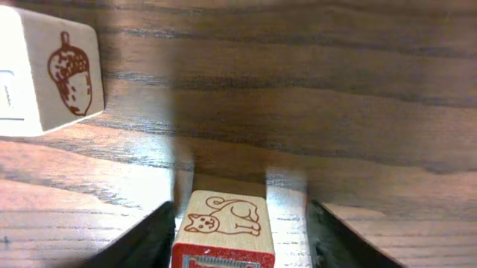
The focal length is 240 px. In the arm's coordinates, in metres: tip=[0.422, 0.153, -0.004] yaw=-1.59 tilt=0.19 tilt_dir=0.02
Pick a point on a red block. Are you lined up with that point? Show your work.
Red block: pixel (226, 222)
Going straight down, the gripper lands at: (236, 214)
Error right in the picture ≈ -0.003 m
Error up in the picture ≈ 0.009 m (as if seen from straight overhead; perspective puts the point's pixel below the landing spot)
Picture right, in the arm's axes = (cos(yaw), sin(yaw)) = (cos(-1.59), sin(-1.59)) = (-0.019, -1.000)
Picture up, in the arm's axes = (-sin(yaw), cos(yaw)) = (1.000, -0.019)
Move = error right × picture right + error up × picture up = -0.003 × (-0.019, -1.000) + 0.009 × (1.000, -0.019) = (0.009, 0.003) m
New position = tip + move = (0.422, 0.153) + (0.009, 0.003) = (0.431, 0.156) m
Length of the move = √(0.009² + 0.003²) = 0.009 m
Lined up (within 0.02 m)? 0.009 < 0.02, so yes
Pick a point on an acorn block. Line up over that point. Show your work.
Acorn block: pixel (45, 71)
Going straight down, the gripper lands at: (236, 214)
Error right in the picture ≈ -0.048 m
Error up in the picture ≈ 0.056 m
Picture right, in the arm's axes = (cos(yaw), sin(yaw)) = (cos(-1.59), sin(-1.59)) = (-0.019, -1.000)
Picture up, in the arm's axes = (-sin(yaw), cos(yaw)) = (1.000, -0.019)
Move = error right × picture right + error up × picture up = -0.048 × (-0.019, -1.000) + 0.056 × (1.000, -0.019) = (0.057, 0.047) m
New position = tip + move = (0.422, 0.153) + (0.057, 0.047) = (0.479, 0.200) m
Length of the move = √(0.057² + 0.047²) = 0.074 m
Lined up before moving (within 0.02 m)? 0.074 ≥ 0.02, so no
